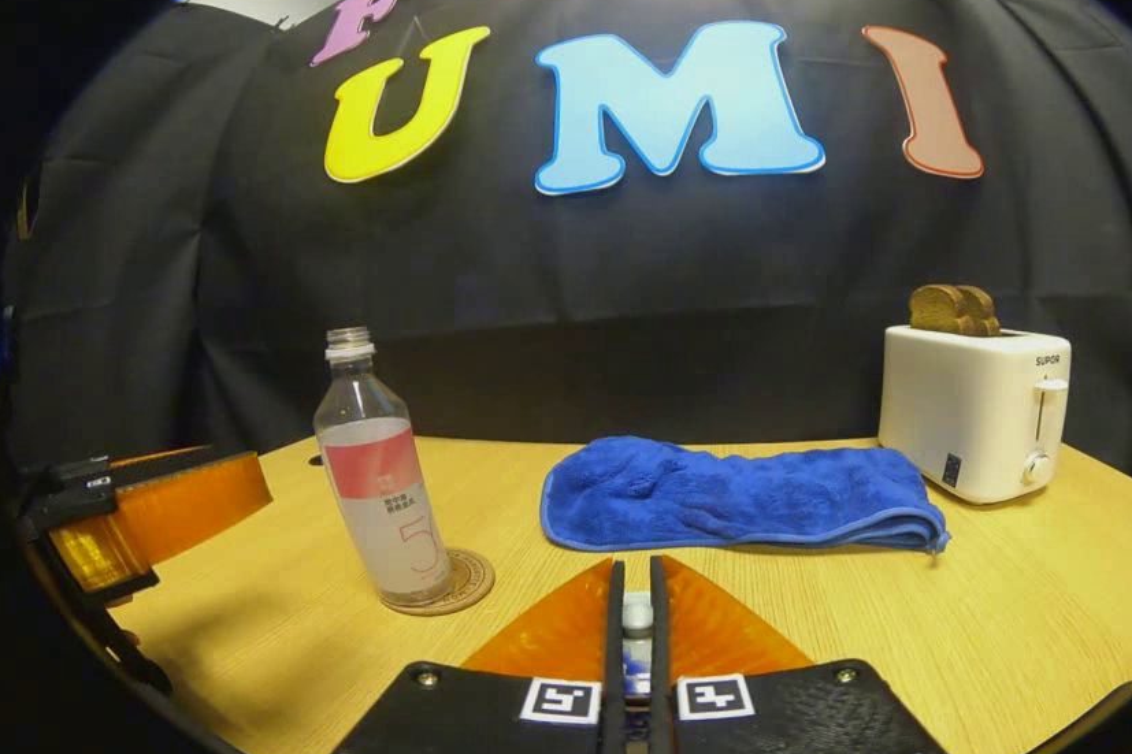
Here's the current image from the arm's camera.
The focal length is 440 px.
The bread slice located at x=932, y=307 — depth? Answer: 38.9 cm.
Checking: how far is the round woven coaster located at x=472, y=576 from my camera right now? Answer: 27.2 cm.
